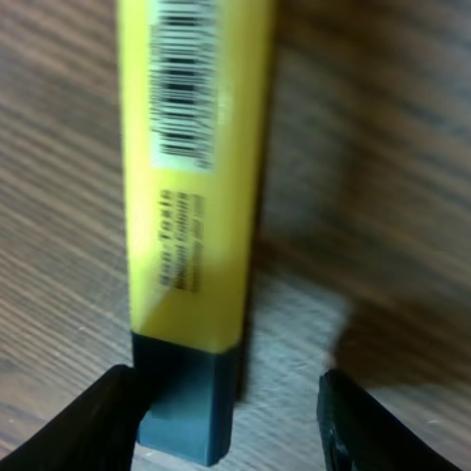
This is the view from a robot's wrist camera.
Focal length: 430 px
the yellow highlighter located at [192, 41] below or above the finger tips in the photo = Above.
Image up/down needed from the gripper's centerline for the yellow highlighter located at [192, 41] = Up.
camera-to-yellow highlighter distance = 7 centimetres.
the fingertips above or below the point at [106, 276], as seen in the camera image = Below.
